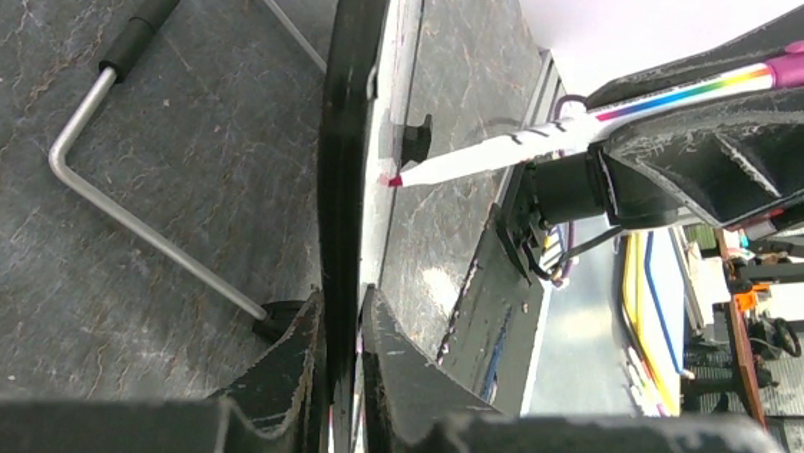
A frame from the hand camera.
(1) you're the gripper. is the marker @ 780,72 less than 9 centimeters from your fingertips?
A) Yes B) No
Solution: B) No
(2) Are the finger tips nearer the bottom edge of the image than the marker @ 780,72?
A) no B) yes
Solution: B) yes
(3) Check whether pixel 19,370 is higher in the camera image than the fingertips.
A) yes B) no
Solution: B) no
